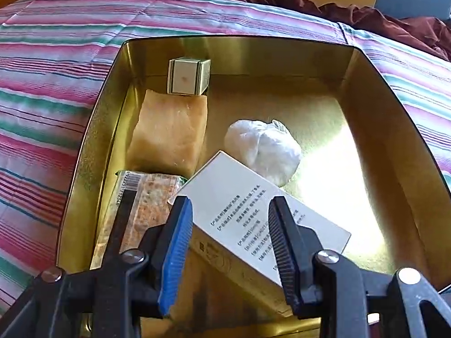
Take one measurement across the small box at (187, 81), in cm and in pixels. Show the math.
True size ≈ 3.2 cm
Opposite edges: (187, 95), (189, 58)
Size in pixels = sqrt((189 - 187)^2 + (95 - 58)^2) = 37 px
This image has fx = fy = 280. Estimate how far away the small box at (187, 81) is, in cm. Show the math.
Distance from the camera = focal length * true size / size in pixels = 280 * 3.2 / 37 = 24.2 cm
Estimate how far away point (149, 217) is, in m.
0.17
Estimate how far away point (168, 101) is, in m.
0.24
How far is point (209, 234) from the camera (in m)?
0.14
